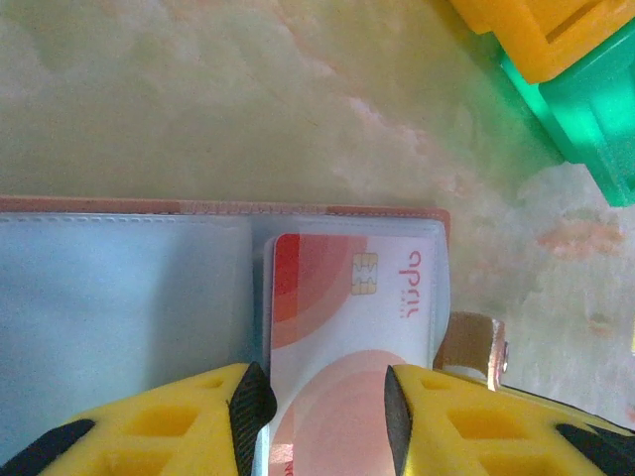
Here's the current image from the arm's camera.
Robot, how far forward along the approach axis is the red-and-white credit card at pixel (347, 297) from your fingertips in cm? 1.3
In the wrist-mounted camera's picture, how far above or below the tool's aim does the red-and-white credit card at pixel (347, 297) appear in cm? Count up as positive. +0.9
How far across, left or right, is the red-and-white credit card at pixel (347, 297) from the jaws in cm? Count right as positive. +0.7
